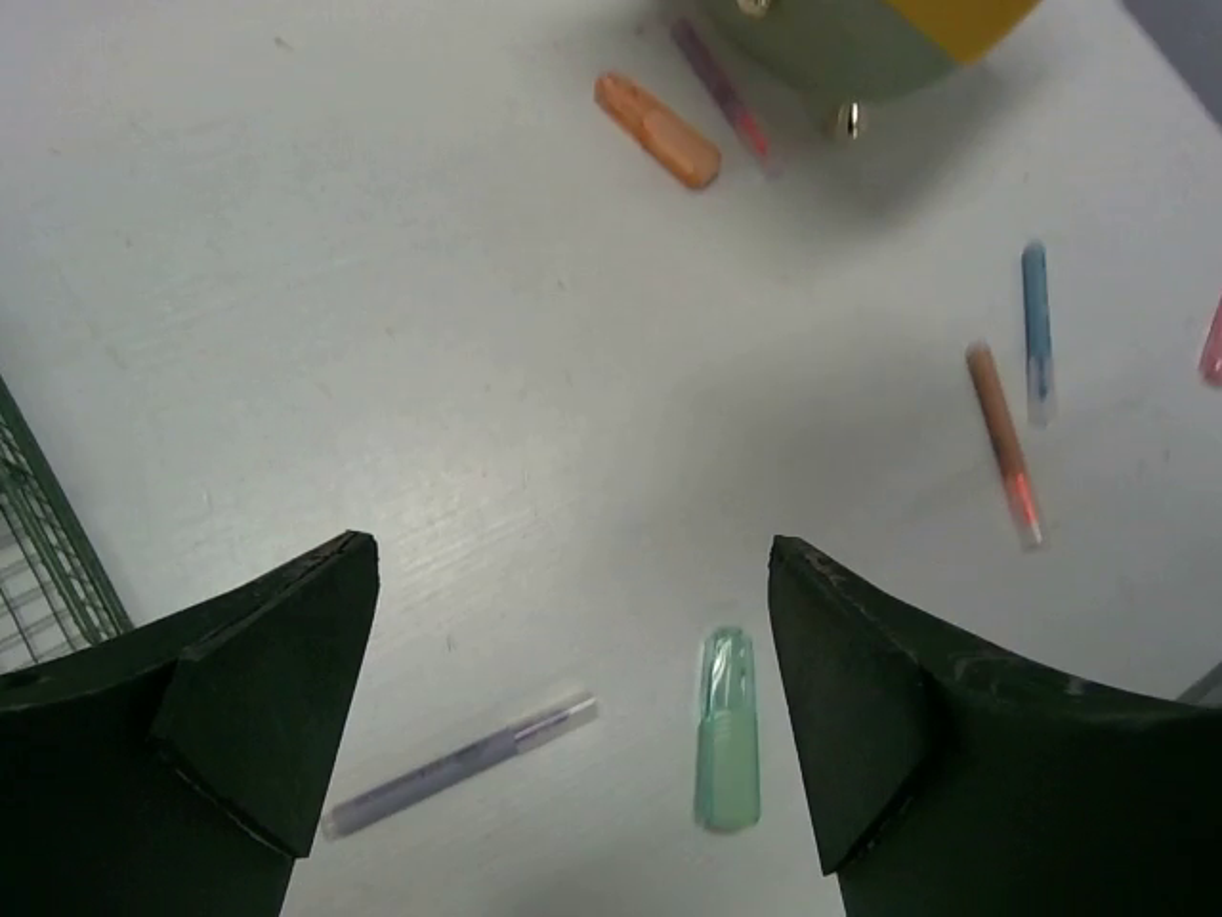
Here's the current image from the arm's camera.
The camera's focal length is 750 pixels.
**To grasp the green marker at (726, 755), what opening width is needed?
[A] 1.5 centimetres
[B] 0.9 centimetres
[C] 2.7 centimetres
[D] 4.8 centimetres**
C

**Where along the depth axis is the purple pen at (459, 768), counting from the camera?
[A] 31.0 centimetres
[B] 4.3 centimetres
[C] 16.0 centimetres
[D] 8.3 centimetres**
A

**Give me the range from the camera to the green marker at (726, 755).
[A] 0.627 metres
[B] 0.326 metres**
B

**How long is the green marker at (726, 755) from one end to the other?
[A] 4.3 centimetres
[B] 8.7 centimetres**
B

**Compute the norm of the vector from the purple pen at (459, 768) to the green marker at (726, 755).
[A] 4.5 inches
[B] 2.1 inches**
A

